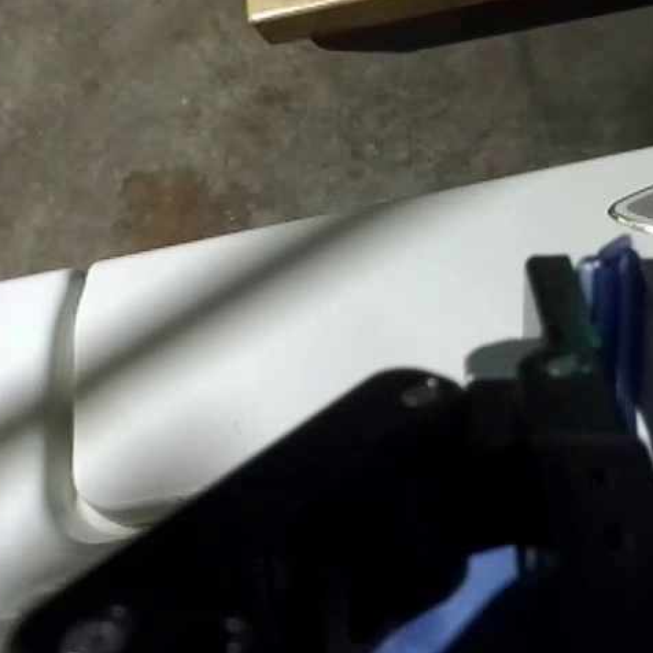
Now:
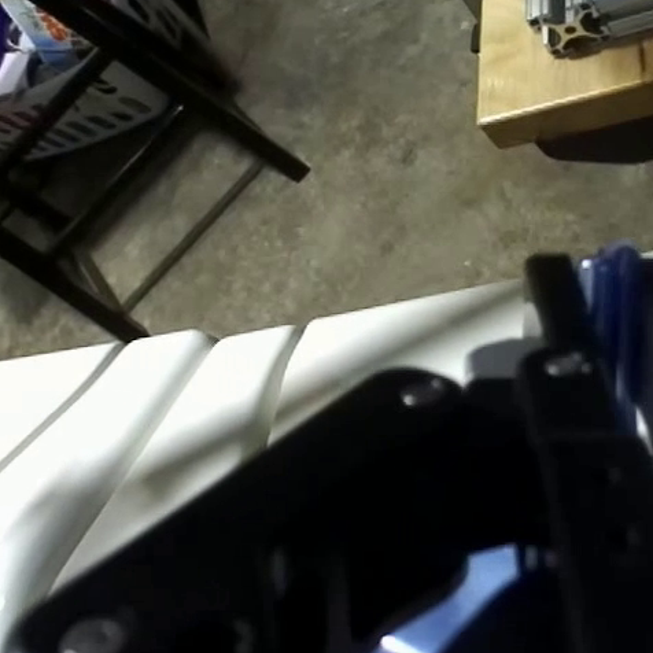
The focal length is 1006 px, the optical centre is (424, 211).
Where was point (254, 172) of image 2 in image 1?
out of view
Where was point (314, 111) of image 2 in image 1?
out of view
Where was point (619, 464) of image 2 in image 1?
on the gripper
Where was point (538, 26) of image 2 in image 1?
out of view
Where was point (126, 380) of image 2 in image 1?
out of view
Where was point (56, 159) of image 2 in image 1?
out of view
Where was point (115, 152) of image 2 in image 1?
out of view
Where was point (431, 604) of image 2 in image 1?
on the gripper
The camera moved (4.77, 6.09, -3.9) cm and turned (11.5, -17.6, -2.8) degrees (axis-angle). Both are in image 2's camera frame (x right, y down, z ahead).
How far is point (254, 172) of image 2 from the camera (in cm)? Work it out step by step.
Match in image 1: out of view, so can't triangulate
Estimated depth ≈ 206.5 cm
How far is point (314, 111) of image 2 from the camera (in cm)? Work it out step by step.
Match in image 1: out of view, so can't triangulate
Estimated depth ≈ 204.8 cm
